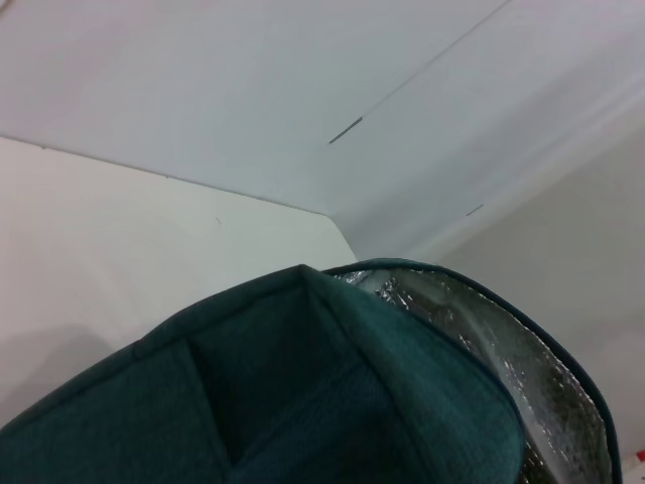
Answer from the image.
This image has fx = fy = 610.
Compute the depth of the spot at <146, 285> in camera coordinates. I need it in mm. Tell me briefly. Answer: From where the picture was taken, the spot at <146, 285> is about 430 mm away.
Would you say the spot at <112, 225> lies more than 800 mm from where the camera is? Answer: no
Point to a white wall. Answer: <303, 102>
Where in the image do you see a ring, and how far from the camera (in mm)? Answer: I can't find the ring in this picture.
